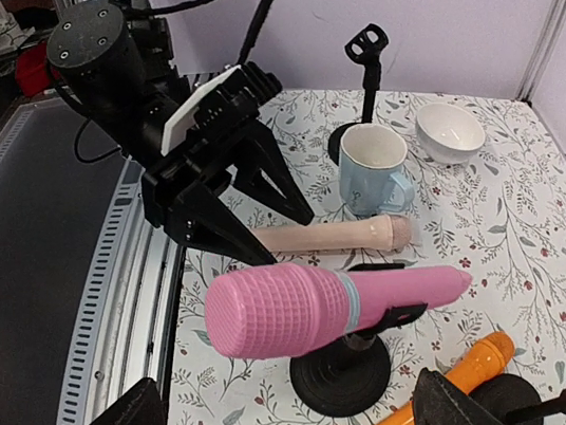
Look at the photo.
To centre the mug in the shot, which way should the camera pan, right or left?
right
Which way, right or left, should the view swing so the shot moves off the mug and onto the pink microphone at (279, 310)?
left
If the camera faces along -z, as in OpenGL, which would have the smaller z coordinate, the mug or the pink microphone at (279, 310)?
the mug
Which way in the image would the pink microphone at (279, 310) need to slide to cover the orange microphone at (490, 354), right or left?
right
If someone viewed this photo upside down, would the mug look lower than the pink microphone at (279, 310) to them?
yes
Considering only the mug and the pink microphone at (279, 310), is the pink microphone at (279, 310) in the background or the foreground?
the foreground
